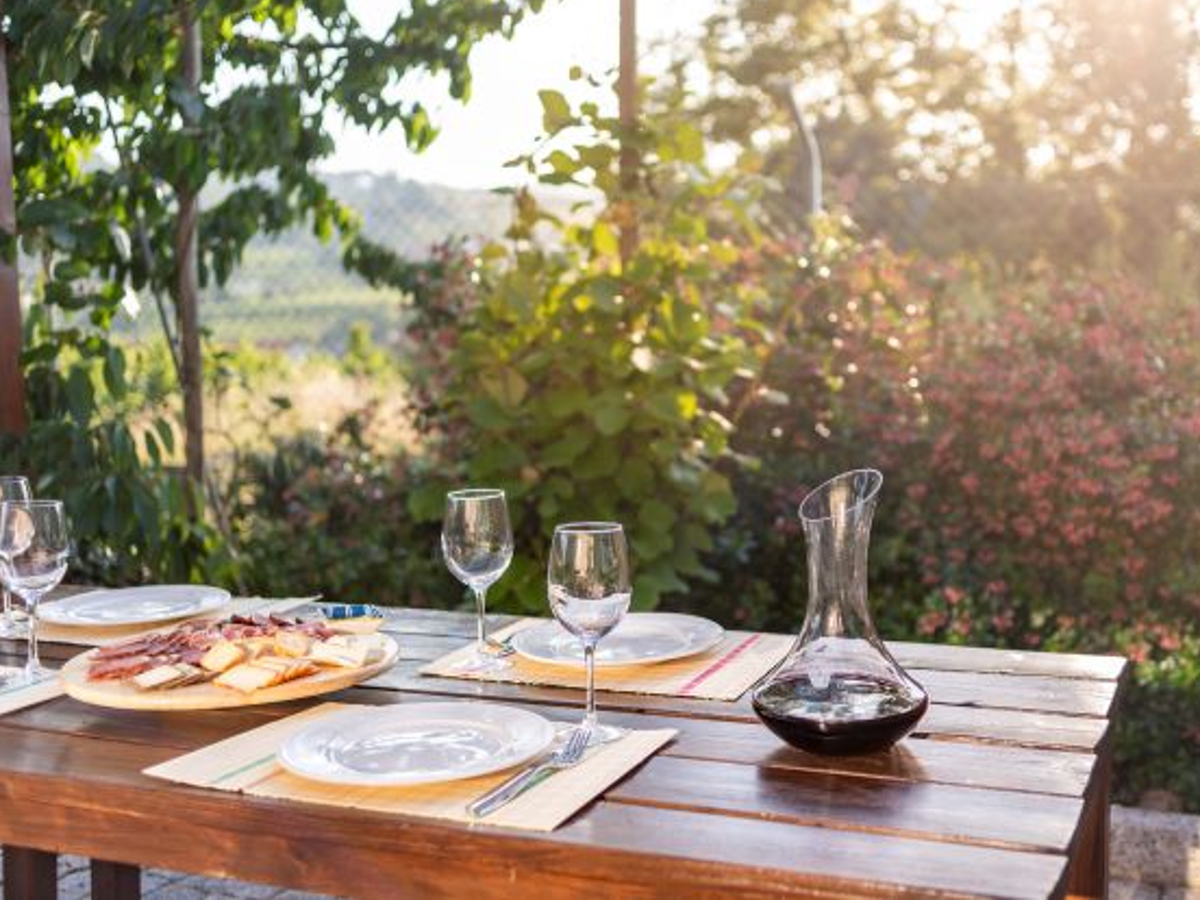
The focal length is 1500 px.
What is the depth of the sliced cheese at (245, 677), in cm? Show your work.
Opposite edges: (214, 680), (277, 672)
Real size ≈ 6.3 cm
Apparent size = √((277 - 214)² + (680 - 672)²) = 64 px
Distance = focal length × real size / apparent size = 1500 × 6.3 / 64 = 147.7 cm
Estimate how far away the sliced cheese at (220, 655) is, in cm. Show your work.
Opposite edges: (203, 668), (240, 645)
Real size ≈ 4.4 cm
Apparent size = √((240 - 203)² + (668 - 645)²) = 44 px
Distance = focal length × real size / apparent size = 1500 × 4.4 / 44 = 150.0 cm
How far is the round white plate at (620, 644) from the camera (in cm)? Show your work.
Opposite edges: (510, 647), (725, 634)
Real size ≈ 25.1 cm
Apparent size = √((725 - 510)² + (647 - 634)²) = 215 px
Distance = focal length × real size / apparent size = 1500 × 25.1 / 215 = 175.1 cm
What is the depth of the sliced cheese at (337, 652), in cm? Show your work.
Opposite edges: (311, 646), (366, 657)
Real size ≈ 5.9 cm
Apparent size = √((366 - 311)² + (657 - 646)²) = 56 px
Distance = focal length × real size / apparent size = 1500 × 5.9 / 56 = 158.0 cm
